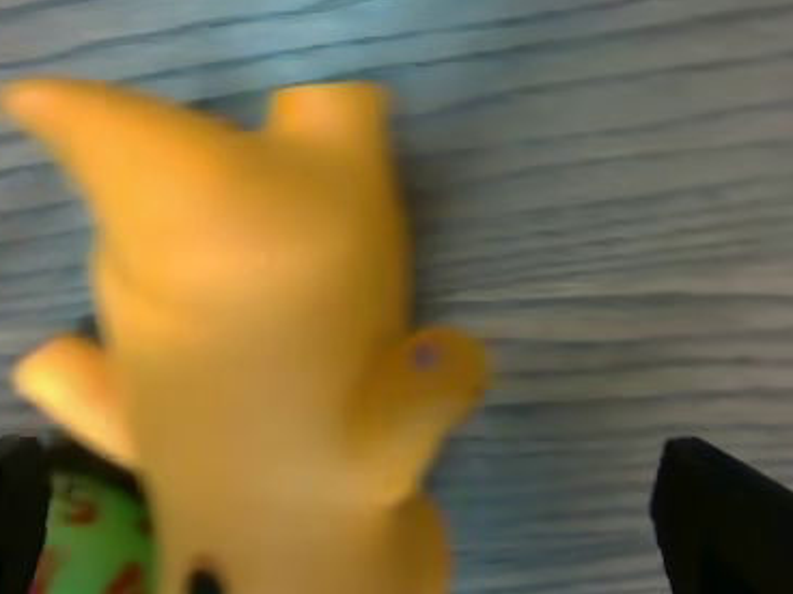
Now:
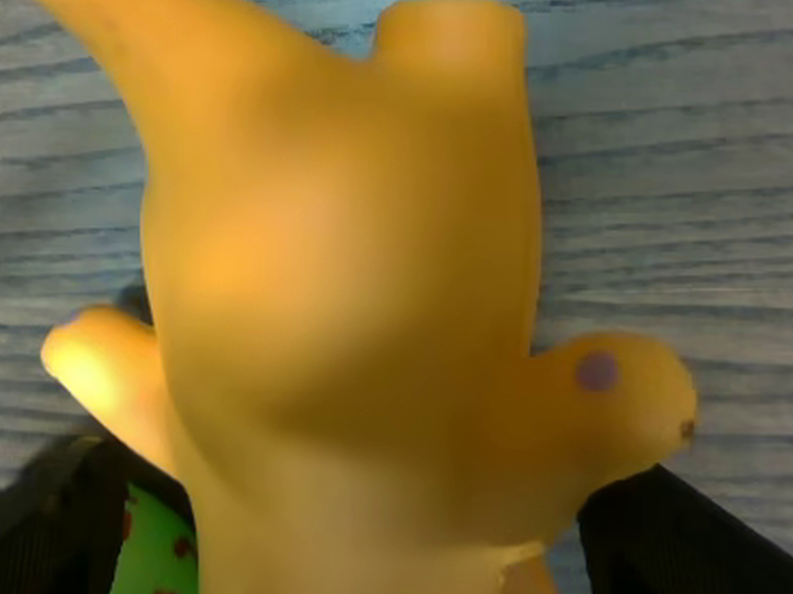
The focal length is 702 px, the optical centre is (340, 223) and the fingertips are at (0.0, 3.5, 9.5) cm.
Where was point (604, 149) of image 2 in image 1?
[471, 178]
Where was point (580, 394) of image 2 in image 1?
[414, 373]
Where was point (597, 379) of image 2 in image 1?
[424, 362]
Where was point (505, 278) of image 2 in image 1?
[363, 291]
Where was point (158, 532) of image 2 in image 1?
[118, 516]
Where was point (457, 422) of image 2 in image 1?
[332, 397]
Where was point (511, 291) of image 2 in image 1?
[369, 300]
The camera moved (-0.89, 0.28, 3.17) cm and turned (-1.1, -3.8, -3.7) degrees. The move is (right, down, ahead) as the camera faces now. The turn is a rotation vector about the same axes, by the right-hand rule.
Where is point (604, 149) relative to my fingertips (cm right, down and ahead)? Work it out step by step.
Same point in image 1: (471, 178)
Lens distortion: small
With the camera's turn undone = (471, 178) rotated by (1.1, 3.8, 3.7) degrees = (523, 174)
Shift in x = 523 - 604 = -81 px
Pixels from centre = 523 - 340 = 183 px
Depth = (focal length * move right - pixels from centre * move ahead) / shift = (702 * (-0.89) - 183 * 3.17) / (-81) = (-624.78 - 580.11) / (-81) = -1204.89 / (-81) = 14.9 cm
Right of the camera = (x - centre x) * depth / focal length = (604 - 340) * 14.9 / 702 = 5.6 cm
Down from the camera = (y - centre y) * depth / focal length = (149 - 223) * 14.9 / 702 = -1.6 cm
Offset = (right, down, depth) - fingertips = (5.6, -1.6, 14.9) - (0.0, 3.5, 9.5) = (5.6, -5.1, 5.4) cm
Between the fingers? no
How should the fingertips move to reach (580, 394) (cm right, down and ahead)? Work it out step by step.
Same point in image 1: (414, 373)
Lens distortion: small
With the camera's turn undone = (414, 373) rotated by (1.1, 3.8, 3.7) degrees = (452, 366)
Shift in x = 452 - 580 = -128 px
Pixels from centre = 452 - 340 = 112 px
Depth = (focal length * move right - pixels from centre * move ahead) / shift = (702 * (-0.89) - 112 * 3.17) / (-128) = (-624.78 - 355.04) / (-128) = -979.82 / (-128) = 7.7 cm
Right of the camera = (x - centre x) * depth / focal length = (580 - 340) * 7.7 / 702 = 2.6 cm
Down from the camera = (y - centre y) * depth / focal length = (394 - 223) * 7.7 / 702 = 1.9 cm
Offset = (right, down, depth) - fingertips = (2.6, 1.9, 7.7) - (0.0, 3.5, 9.5) = (2.6, -1.6, -1.8) cm
Between the fingers? no
